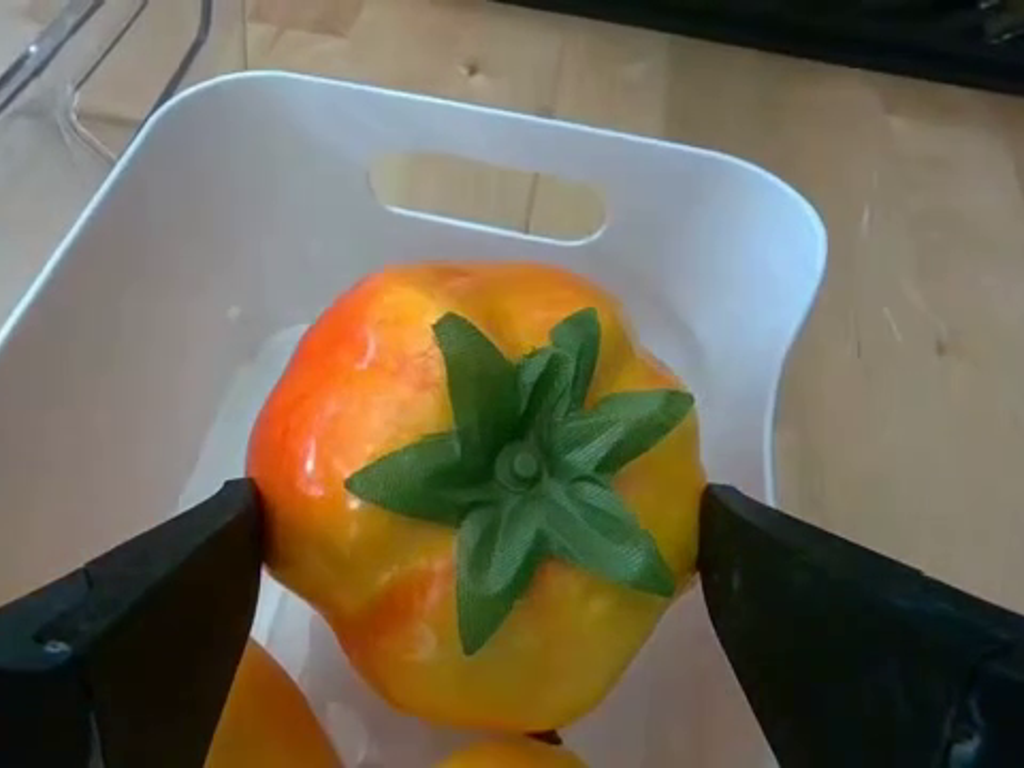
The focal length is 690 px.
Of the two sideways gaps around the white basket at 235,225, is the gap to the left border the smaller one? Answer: yes
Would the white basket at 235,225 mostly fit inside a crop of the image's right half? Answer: no
